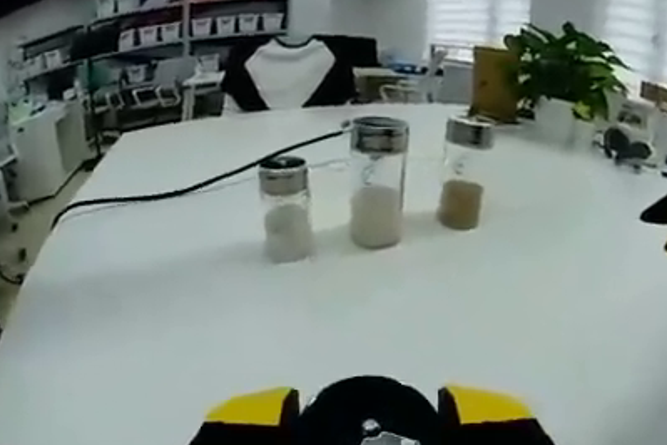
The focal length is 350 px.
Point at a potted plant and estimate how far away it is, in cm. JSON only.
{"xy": [570, 67], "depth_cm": 77.2}
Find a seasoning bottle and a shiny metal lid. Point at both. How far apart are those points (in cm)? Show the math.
Seasoning bottle: at (378, 138), depth ≈ 30.3 cm
Shiny metal lid: at (467, 131), depth ≈ 35.4 cm
Gap across the image ≈ 9.8 cm
Depth gap = 35.4 − 30.3 = 5.1 cm
Straight-line distance = √(gap across the image² + depth gap²) = √(9.8² + 5.1²) = 11.0 cm
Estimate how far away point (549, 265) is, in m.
0.343
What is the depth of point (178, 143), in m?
0.695
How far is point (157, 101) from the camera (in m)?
3.210
